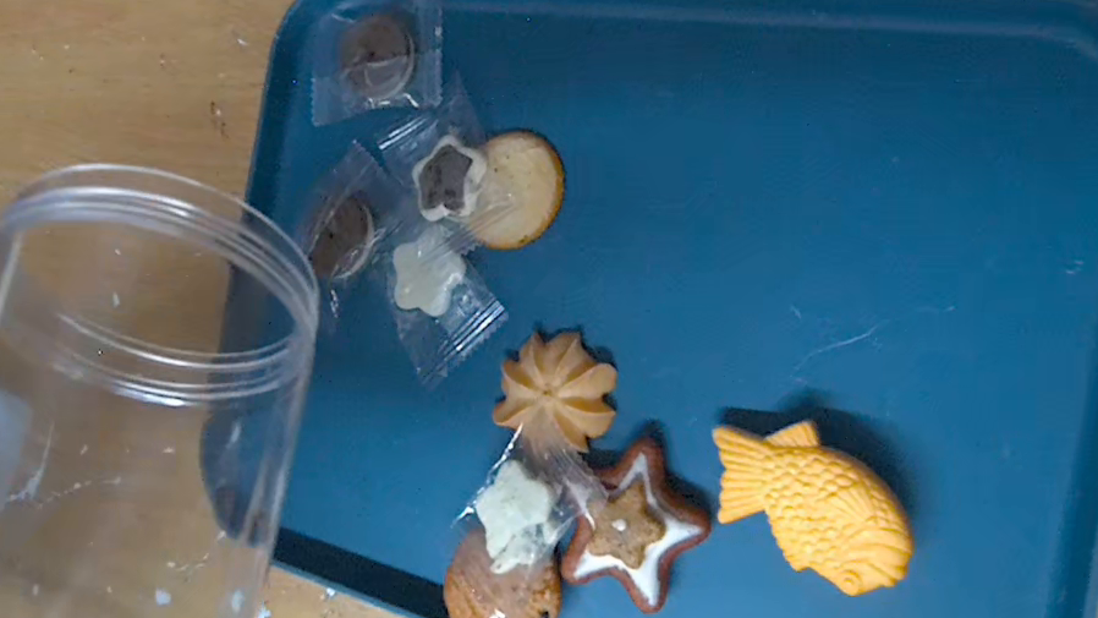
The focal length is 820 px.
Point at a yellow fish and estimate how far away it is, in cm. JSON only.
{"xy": [835, 514], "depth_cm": 23.7}
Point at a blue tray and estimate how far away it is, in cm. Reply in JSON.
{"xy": [851, 234], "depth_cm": 25.7}
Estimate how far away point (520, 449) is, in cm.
28.4
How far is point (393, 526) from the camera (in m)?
0.313
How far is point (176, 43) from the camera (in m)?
0.377
